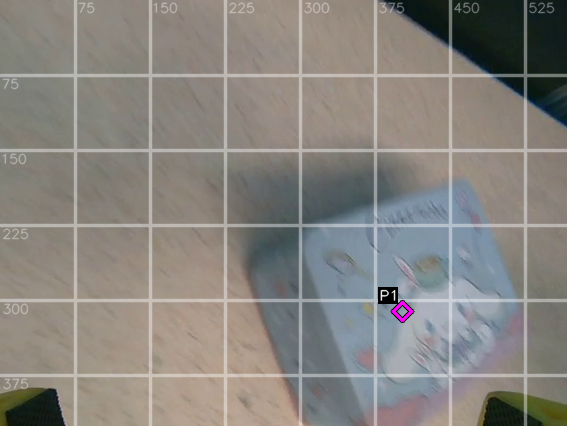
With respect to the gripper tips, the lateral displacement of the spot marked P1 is 8 centimeters right.
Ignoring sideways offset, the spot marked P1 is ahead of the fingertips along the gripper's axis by 15 centimeters.
